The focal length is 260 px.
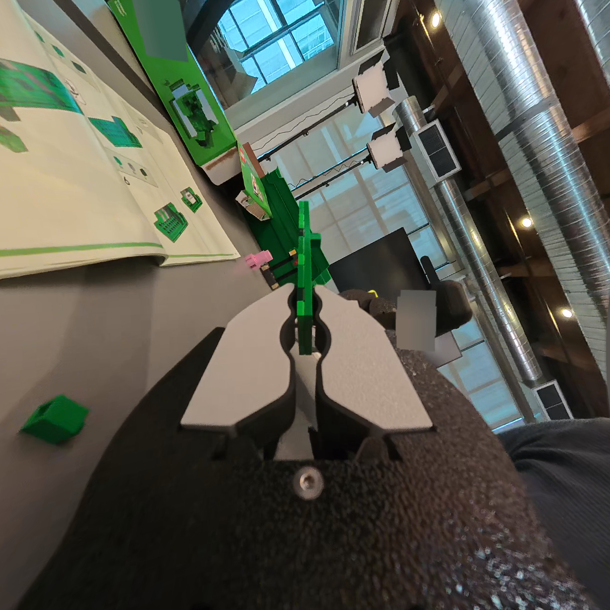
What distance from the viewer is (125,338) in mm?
118

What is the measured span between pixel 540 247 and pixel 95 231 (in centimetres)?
404.2

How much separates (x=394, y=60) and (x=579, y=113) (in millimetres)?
2492

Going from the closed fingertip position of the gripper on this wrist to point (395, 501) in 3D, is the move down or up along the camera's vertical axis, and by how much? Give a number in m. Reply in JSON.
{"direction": "down", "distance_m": 0.045}

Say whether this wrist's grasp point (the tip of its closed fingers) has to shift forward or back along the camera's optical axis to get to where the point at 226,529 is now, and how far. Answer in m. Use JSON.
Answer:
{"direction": "back", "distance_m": 0.100}

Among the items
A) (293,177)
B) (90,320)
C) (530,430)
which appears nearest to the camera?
(90,320)

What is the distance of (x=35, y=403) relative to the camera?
0.076 metres

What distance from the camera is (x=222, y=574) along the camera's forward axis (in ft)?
0.128

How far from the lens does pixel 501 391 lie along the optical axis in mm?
4435

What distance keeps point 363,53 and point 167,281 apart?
4.924 metres

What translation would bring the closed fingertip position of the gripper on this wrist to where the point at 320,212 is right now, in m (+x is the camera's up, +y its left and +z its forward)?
(1.545, -0.265, 4.166)

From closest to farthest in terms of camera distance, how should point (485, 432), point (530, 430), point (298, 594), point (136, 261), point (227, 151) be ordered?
1. point (298, 594)
2. point (485, 432)
3. point (136, 261)
4. point (530, 430)
5. point (227, 151)

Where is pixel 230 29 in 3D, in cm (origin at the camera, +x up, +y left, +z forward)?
(420.0, 114.2, 390.5)

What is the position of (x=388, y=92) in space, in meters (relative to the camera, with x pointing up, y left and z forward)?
(1.491, -0.586, 1.797)

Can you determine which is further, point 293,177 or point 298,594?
point 293,177

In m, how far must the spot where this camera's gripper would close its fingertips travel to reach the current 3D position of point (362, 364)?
0.071

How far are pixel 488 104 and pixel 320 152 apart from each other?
2496mm

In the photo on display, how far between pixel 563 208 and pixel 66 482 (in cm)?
305.9

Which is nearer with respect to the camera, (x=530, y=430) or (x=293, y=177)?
(x=530, y=430)

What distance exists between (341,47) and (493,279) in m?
3.649

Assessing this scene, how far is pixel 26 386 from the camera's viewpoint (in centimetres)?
7.5

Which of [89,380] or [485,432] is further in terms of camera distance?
[89,380]

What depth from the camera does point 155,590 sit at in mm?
38

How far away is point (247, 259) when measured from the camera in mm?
421

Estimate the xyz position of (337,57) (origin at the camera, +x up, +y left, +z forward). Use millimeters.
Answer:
(3495, -455, 3611)

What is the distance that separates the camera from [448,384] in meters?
0.074

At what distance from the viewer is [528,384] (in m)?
3.612
